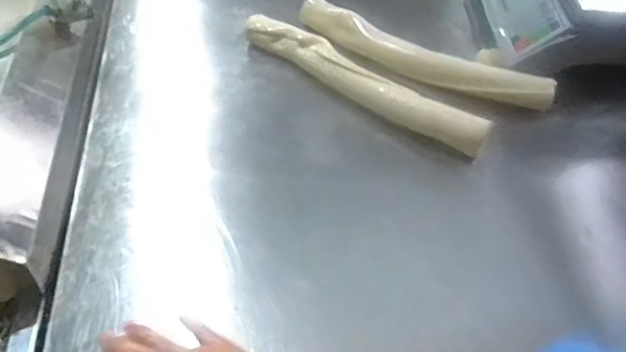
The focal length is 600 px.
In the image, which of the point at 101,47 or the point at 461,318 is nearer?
the point at 461,318

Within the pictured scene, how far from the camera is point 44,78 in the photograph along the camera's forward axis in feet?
2.308

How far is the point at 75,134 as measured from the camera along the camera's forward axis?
72.0 cm

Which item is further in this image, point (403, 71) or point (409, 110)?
point (403, 71)

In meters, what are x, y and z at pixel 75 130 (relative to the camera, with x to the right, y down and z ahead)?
(-0.284, -0.056, 0.720)

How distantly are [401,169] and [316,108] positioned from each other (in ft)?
0.478

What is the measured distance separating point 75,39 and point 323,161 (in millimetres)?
361

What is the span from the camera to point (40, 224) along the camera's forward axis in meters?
0.603

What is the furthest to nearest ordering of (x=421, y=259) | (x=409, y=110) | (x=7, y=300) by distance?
(x=409, y=110) → (x=421, y=259) → (x=7, y=300)

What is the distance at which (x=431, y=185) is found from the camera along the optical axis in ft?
2.372

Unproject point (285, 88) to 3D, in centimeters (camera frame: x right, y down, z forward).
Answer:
(-3.8, -12.3, 82.4)

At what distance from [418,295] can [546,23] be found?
1.431ft

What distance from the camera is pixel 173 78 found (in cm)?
84.6

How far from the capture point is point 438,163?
74.4 centimetres

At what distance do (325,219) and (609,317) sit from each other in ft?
1.521

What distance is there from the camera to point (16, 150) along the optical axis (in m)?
0.616

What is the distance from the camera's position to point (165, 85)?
83.4cm

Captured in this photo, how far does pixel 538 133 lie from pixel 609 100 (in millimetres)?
118

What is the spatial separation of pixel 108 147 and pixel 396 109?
362mm

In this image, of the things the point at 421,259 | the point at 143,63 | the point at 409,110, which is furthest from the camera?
the point at 143,63

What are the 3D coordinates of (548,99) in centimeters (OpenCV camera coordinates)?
(31.3, -10.3, 77.9)

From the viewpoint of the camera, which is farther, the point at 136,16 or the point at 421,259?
the point at 136,16

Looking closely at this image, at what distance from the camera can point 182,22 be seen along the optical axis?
0.912 metres
